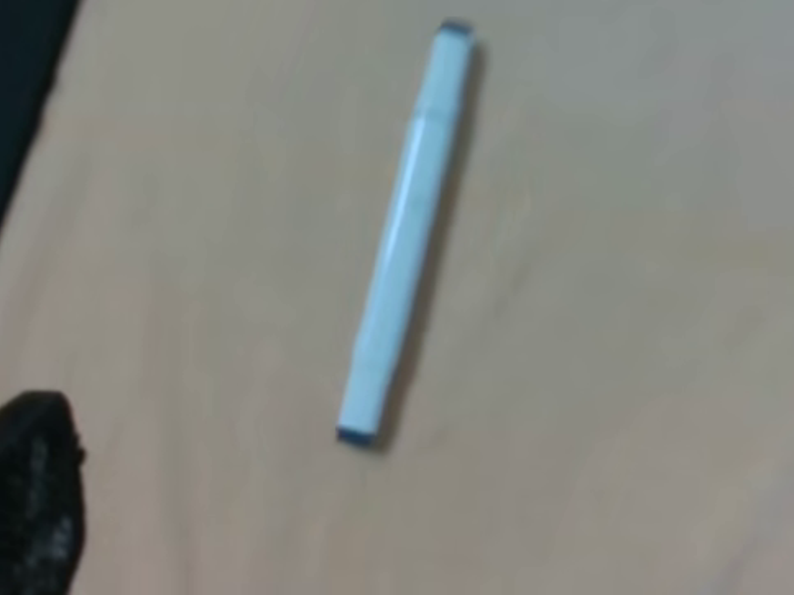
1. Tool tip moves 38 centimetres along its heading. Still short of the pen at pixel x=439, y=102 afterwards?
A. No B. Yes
A
